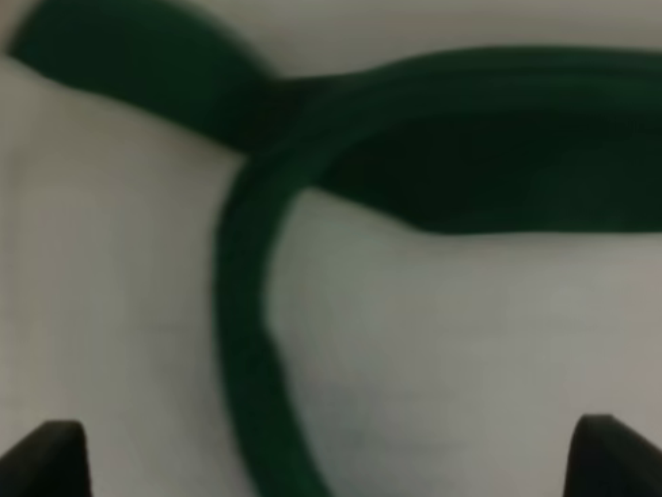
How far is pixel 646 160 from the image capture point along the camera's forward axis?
0.23m

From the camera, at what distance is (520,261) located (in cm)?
24.1

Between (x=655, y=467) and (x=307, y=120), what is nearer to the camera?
(x=655, y=467)

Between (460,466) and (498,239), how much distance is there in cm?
7.2

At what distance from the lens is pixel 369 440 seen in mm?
251

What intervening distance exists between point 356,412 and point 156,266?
0.243ft

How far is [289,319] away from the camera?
242 mm

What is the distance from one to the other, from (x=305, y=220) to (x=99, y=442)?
9.3 centimetres

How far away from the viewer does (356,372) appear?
0.25m

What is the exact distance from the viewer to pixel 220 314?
0.793 feet

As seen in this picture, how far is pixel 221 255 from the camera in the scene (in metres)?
0.24

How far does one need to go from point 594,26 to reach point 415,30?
4.9 centimetres

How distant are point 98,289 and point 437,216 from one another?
101 mm

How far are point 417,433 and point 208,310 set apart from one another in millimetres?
74

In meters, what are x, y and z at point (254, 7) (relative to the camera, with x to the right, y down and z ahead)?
(-0.021, -0.066, 0.228)

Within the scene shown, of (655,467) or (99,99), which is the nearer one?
(655,467)

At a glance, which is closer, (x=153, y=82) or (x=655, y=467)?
(x=655, y=467)

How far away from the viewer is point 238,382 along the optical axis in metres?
0.24

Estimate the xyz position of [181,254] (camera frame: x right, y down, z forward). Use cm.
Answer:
(-4.4, 0.2, 23.9)

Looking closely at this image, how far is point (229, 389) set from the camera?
0.805 feet

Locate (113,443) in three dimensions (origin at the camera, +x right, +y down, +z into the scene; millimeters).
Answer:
(-66, 59, 248)
